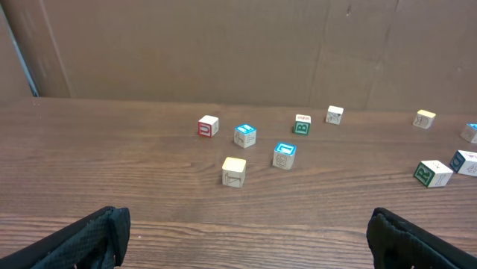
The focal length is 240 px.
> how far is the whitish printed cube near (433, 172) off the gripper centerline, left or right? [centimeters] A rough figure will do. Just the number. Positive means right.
29
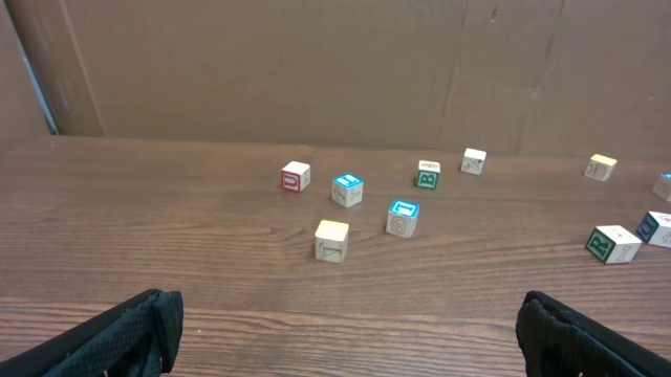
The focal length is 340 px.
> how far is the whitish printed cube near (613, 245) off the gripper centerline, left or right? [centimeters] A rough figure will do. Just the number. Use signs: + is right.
29
